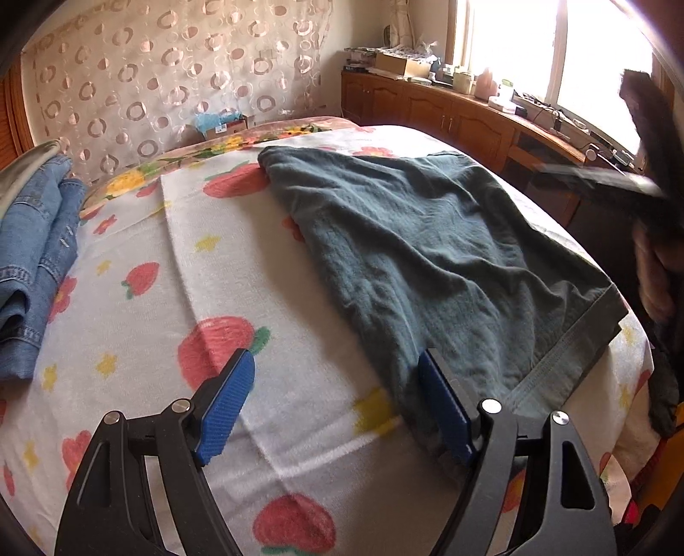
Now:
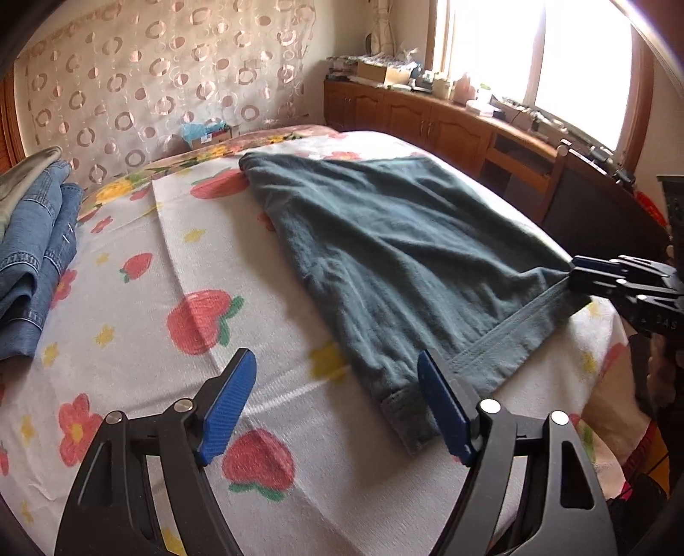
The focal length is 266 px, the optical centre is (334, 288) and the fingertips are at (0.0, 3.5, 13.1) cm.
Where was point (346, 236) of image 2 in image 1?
[391, 252]
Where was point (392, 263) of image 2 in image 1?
[442, 287]
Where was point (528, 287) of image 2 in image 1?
[569, 309]
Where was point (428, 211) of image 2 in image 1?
[468, 220]
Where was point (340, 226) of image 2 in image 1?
[385, 239]
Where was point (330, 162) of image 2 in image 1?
[362, 158]
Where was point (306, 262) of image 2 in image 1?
[348, 286]
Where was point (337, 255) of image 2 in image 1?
[384, 277]
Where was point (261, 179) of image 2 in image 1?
[285, 178]
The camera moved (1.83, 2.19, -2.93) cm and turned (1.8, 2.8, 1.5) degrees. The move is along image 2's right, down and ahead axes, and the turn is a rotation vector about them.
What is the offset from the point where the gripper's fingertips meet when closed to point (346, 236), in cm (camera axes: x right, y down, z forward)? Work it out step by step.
Same point in image 1: (391, 252)
Lens distortion: small
Without the rotation = (391, 252) rotated by (-1.8, -2.8, -1.5) degrees = (377, 259)
Shift in x = 377 − 346 = 31 px
Pixels from centre = 377 − 334 = 43 px
Depth = (focal length × move right − pixels from centre × move ahead) ÷ shift = (266 × 1.83 − 43 × (-2.93)) ÷ 31 = (486.78 − (-125.99)) ÷ 31 = 612.77 ÷ 31 = 19.8 cm
Right of the camera = (x − centre x) × depth ÷ focal length = (346 − 334) × 19.8 ÷ 266 = 0.9 cm
Down from the camera = (y − centre y) × depth ÷ focal length = (236 − 288) × 19.8 ÷ 266 = -3.9 cm
From the fingertips = (right, down, depth) − fingertips = (0.9, -3.9, 19.8) − (0.0, 3.5, 13.1) = (0.9, -7.4, 6.7) cm
Between the fingers? no
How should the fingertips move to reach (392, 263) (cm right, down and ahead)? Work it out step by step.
Same point in image 1: (442, 287)
Lens distortion: too large to triangulate
Depth by eye ≈ 18.1 cm
Right of the camera = (x − centre x) × depth ÷ focal length = (392 − 334) × 18.1 ÷ 266 = 3.9 cm
Down from the camera = (y − centre y) × depth ÷ focal length = (263 − 288) × 18.1 ÷ 266 = -1.7 cm
From the fingertips = (right, down, depth) − fingertips = (3.9, -1.7, 18.1) − (0.0, 3.5, 13.1) = (3.9, -5.2, 5.0) cm
Between the fingers? no
